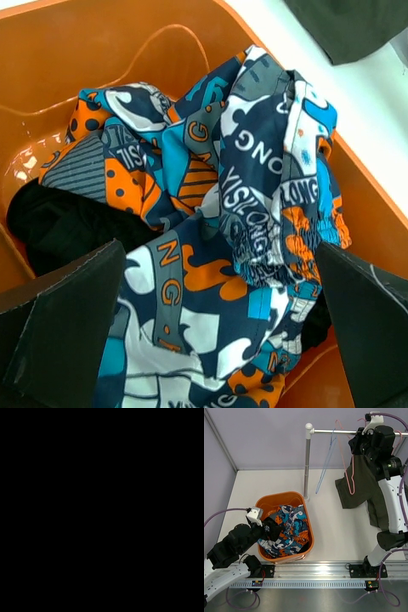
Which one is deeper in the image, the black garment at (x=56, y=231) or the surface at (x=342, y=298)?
black garment at (x=56, y=231)
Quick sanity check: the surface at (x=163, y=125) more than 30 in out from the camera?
no
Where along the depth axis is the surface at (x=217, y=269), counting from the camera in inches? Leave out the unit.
10.9
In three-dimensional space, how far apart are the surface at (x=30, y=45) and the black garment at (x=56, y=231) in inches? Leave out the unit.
5.9
